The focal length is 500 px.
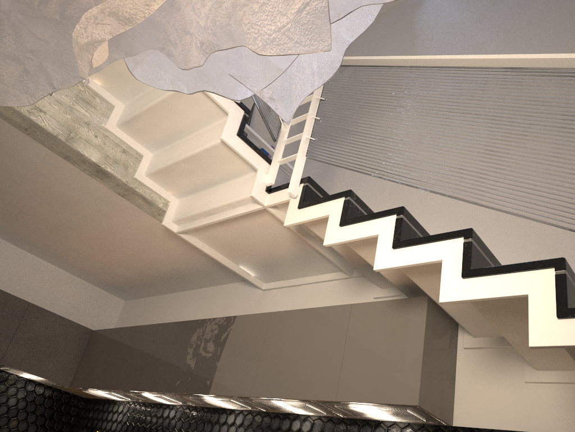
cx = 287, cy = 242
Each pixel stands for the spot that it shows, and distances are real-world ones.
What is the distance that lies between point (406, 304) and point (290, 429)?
112 cm

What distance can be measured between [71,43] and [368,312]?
2.12 metres

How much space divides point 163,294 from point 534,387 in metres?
3.41

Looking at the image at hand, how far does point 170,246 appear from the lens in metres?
3.76

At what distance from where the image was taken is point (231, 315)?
155 inches

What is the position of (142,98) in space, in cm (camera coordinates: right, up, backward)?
(-87, 87, -297)

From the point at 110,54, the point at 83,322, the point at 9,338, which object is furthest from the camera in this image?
the point at 83,322

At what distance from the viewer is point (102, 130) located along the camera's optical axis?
301 centimetres

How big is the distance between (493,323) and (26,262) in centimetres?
412

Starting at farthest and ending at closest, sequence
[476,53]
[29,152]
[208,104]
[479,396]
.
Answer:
1. [476,53]
2. [29,152]
3. [208,104]
4. [479,396]

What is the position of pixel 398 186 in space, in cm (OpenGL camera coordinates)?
(77, 39, -344)

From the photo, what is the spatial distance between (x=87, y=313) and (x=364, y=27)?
475cm

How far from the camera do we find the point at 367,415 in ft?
8.39

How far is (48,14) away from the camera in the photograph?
2.26 ft

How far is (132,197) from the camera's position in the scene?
3206 millimetres

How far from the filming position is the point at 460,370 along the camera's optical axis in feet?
8.22

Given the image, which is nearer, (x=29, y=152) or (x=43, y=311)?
(x=29, y=152)

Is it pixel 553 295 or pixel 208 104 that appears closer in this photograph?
pixel 553 295

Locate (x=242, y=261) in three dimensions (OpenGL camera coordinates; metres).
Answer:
(-0.32, -0.13, -3.55)

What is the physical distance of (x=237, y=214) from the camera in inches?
113

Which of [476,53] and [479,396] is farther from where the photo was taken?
[476,53]

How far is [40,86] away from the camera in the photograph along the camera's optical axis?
76cm

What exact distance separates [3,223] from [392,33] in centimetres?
371
